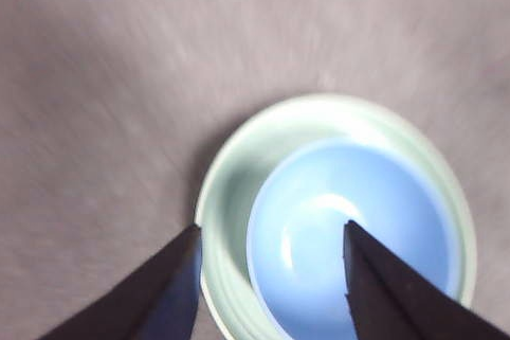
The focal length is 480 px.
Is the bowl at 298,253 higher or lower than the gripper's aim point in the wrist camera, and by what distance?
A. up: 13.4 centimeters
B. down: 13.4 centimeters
B
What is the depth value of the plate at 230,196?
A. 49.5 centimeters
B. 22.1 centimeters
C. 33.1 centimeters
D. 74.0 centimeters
C
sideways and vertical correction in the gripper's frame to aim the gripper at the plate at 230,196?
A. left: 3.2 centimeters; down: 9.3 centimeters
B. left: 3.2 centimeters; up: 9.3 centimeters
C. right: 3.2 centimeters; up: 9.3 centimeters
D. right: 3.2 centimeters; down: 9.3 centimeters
A
